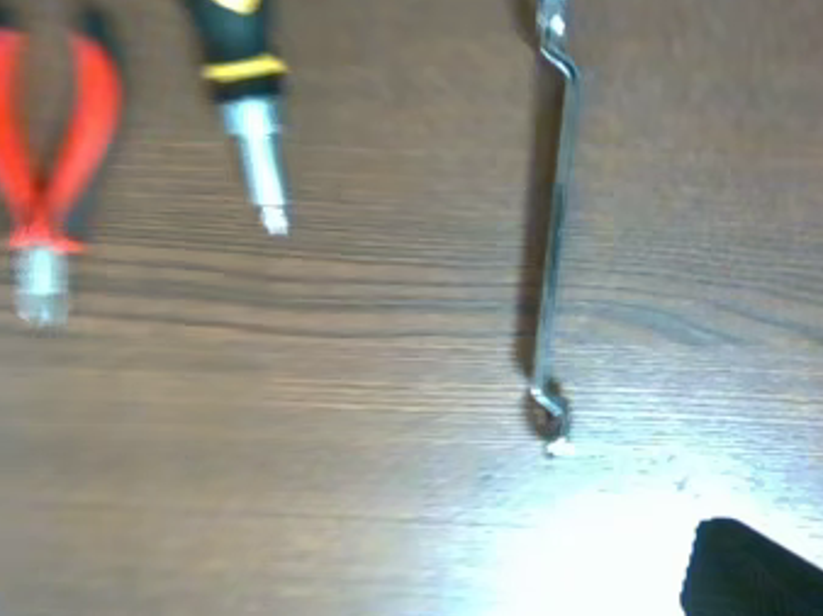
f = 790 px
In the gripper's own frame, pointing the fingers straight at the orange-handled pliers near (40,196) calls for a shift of 106mm to the left and 23mm down.
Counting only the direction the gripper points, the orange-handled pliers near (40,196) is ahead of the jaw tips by 195mm.
